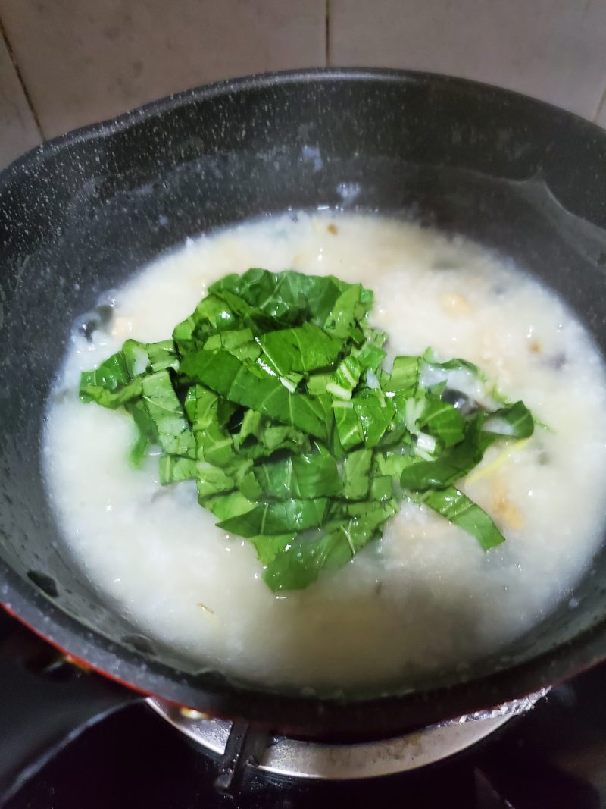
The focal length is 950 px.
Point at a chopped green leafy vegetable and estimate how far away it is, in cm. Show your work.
Position in the image: (303, 421)
Endpoints: (86, 372), (474, 466)
Size in the image = √((474 − 86)² + (466 − 372)²) = 399 px
Physical size ≈ 15.4 cm
Depth = focal length × physical size ÷ size in the image = 950 × 15.4 ÷ 399 = 36.7 cm
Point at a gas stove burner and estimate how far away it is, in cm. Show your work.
Position in the image: (348, 756)
Endpoints: (163, 716), (541, 694)
Size in the image = √((541 − 163)² + (716 − 694)²) = 379 px
Physical size ≈ 13.6 cm
Depth = focal length × physical size ÷ size in the image = 950 × 13.6 ÷ 379 = 34.1 cm
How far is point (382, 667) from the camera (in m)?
0.339
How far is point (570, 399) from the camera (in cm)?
40.3
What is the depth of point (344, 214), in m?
0.470
